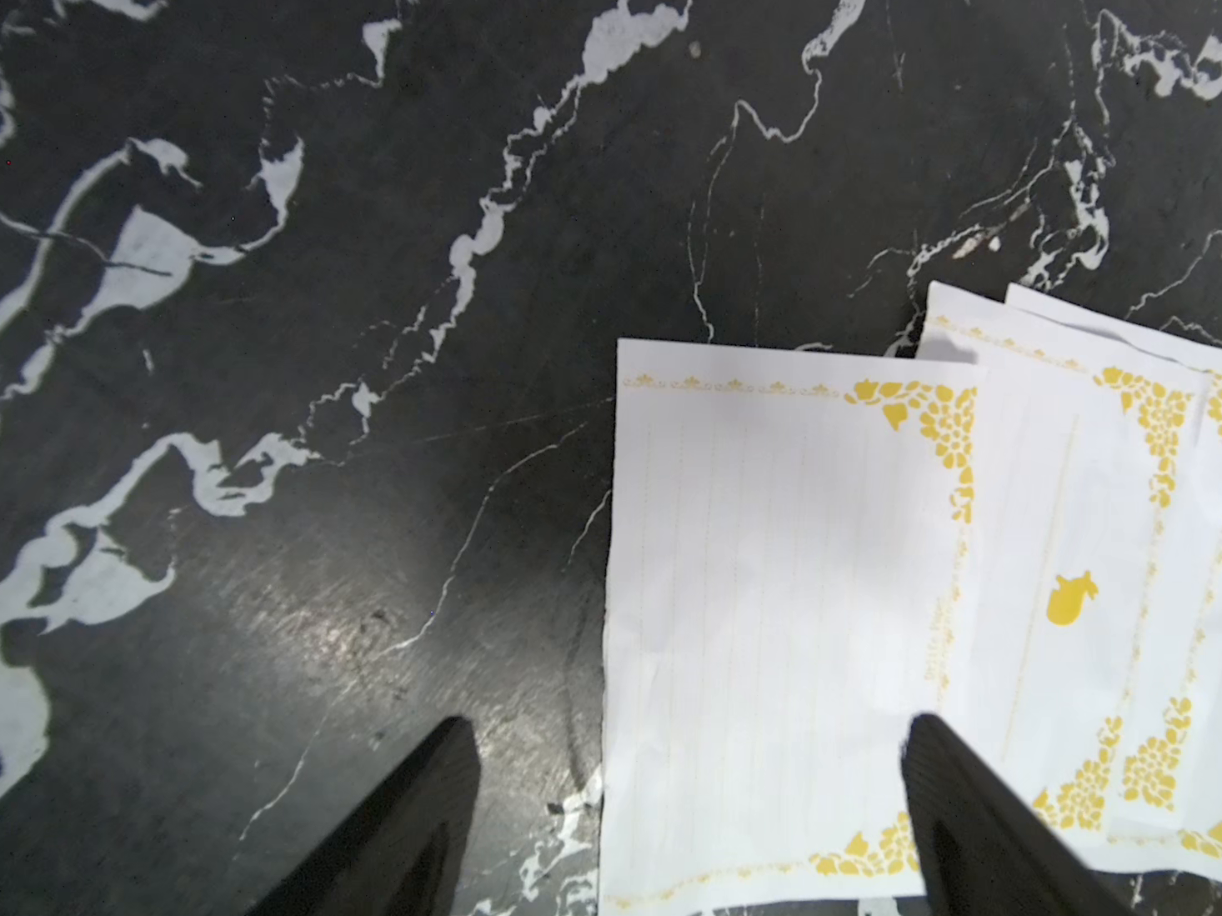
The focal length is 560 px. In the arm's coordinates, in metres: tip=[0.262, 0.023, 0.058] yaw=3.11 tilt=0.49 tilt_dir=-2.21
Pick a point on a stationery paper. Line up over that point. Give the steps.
Stationery paper: pixel (791, 575)
Where the gripper would land: (638, 631)
Gap right in the picture ≈ 0.041 m
Gap up in the picture ≈ 0.010 m
Picture right, in the arm's axes = (cos(yaw), sin(yaw)) = (cos(3.11), sin(3.11)) = (-1.000, 0.032)
Picture up, in the arm's axes = (-sin(yaw), cos(yaw)) = (-0.032, -1.000)
Move = gap right * picture right + gap up * picture up = 0.041 * (-1.000, 0.032) + 0.010 * (-0.032, -1.000) = (-0.041, -0.009) m
Goal = tip + move = (0.262, 0.023) + (-0.041, -0.009) = (0.221, 0.014) m
Distance to move = sqrt((-0.041)^2 + (-0.009)^2) = 0.042 m
Lined up already (within 0.02 m)? 0.042 >= 0.02, so no
